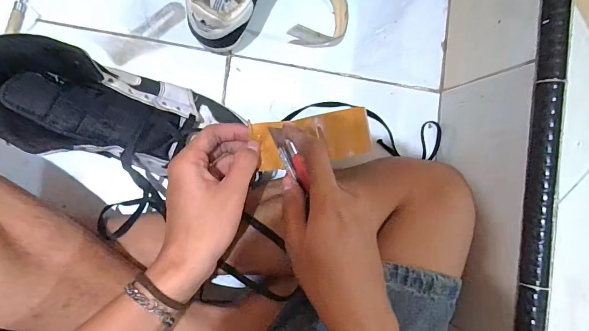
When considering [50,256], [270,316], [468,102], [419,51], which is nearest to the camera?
[50,256]

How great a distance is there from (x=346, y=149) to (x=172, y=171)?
18.0 cm

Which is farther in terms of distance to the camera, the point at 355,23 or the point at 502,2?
the point at 355,23

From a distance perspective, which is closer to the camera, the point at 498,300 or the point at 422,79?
the point at 498,300

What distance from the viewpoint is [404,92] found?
480 millimetres

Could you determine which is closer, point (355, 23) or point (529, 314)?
point (529, 314)

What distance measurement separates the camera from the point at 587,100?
13.43 inches

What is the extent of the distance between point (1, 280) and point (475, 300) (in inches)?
17.69

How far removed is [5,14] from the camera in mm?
375

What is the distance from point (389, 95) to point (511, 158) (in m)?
0.168

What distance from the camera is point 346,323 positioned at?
239 mm

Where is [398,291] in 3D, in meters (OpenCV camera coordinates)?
(0.098, 0.118, 0.333)

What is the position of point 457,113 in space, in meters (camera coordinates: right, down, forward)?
(0.212, -0.067, 0.461)

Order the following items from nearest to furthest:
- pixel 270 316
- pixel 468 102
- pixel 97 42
pixel 270 316
pixel 97 42
pixel 468 102

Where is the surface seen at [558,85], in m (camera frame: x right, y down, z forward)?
(0.254, -0.077, 0.341)

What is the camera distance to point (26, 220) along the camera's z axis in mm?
291

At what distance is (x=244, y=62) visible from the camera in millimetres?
436

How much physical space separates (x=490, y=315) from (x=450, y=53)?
1.081 feet

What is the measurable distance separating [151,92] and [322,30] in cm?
22.8

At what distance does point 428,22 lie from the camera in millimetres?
486

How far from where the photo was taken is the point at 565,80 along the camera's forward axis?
338 millimetres

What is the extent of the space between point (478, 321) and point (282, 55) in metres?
0.384

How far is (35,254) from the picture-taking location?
11.21 inches
